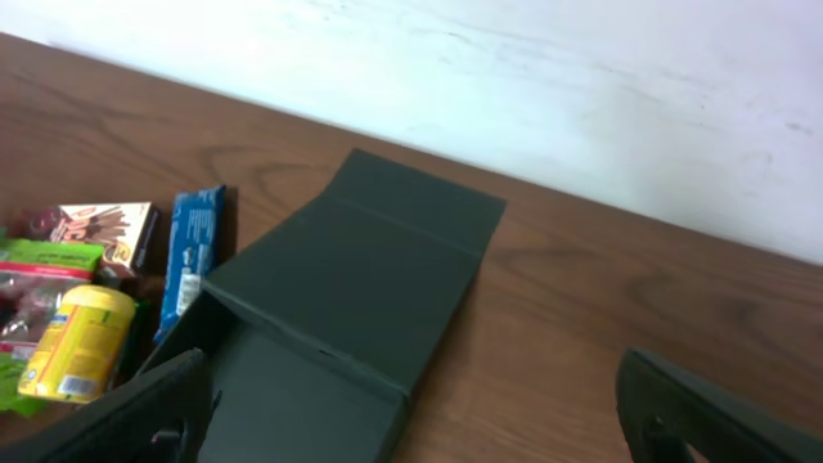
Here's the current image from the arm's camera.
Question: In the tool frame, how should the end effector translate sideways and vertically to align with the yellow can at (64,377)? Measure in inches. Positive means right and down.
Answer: (-11.3, 7.2)

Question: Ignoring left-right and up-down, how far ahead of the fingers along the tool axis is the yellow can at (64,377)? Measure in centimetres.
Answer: 18.8

